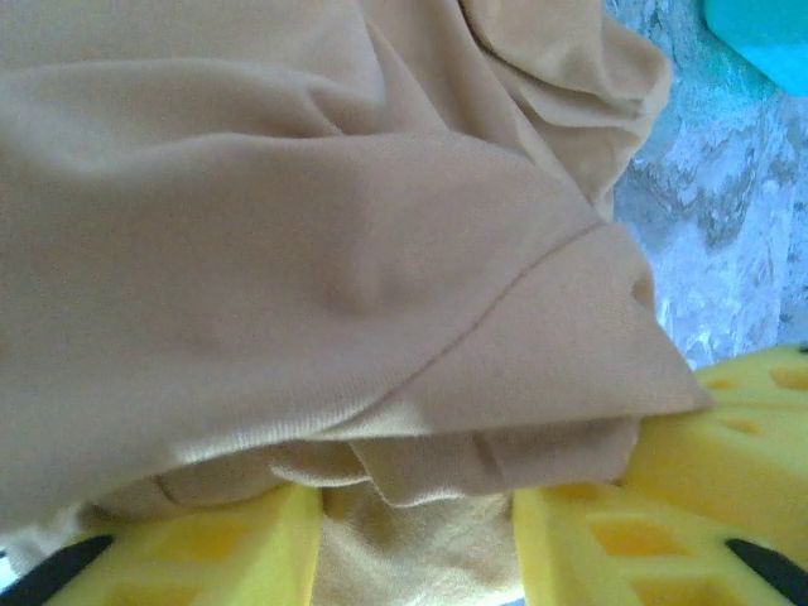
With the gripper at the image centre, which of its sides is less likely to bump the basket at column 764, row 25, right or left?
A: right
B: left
B
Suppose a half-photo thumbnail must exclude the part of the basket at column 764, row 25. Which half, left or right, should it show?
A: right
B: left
B
